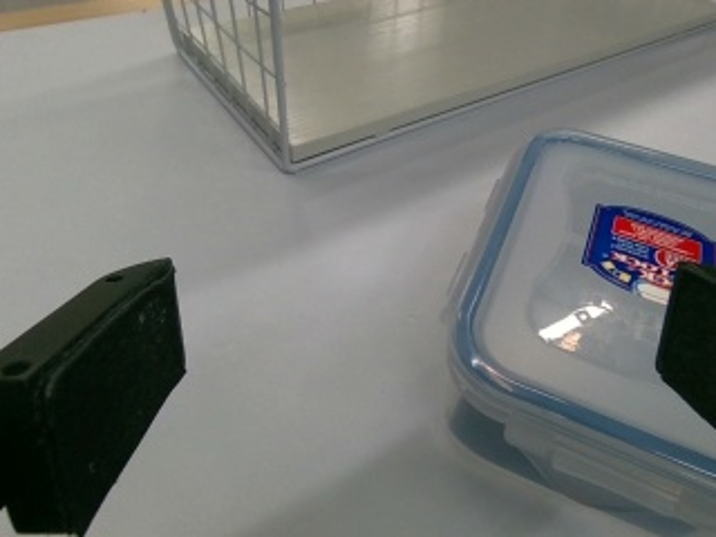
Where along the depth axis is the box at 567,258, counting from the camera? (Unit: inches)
The z-distance from the camera to the box at 567,258 is 5.6in.
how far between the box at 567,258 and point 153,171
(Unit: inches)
A string stretched from the box at 567,258 to point 153,171 would measure 7.7in.
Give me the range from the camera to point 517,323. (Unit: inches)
From the lens, point 517,323 is about 5.0in away.
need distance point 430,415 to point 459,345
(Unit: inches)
Measured point to point, point 430,415 and point 459,345 are 1.9in apart.
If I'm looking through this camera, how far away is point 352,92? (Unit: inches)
The camera is separated from point 352,92 by 10.8in.
